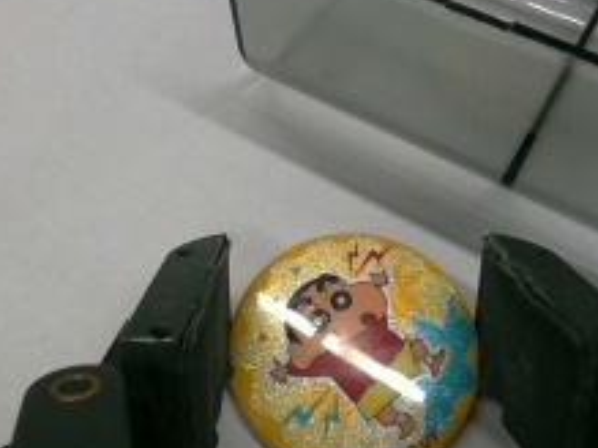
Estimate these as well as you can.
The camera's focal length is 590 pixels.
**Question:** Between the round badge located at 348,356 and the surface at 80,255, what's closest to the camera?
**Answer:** The round badge located at 348,356

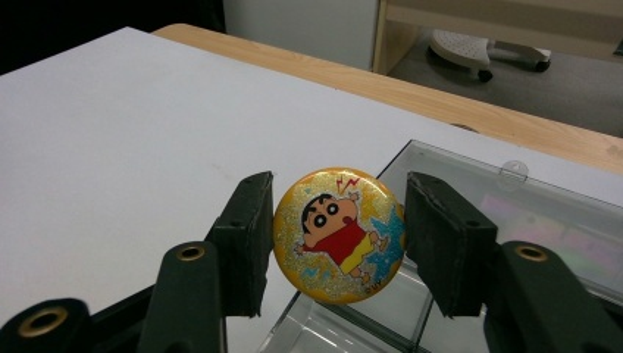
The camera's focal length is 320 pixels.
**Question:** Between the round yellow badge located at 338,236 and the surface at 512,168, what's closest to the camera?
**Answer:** The round yellow badge located at 338,236

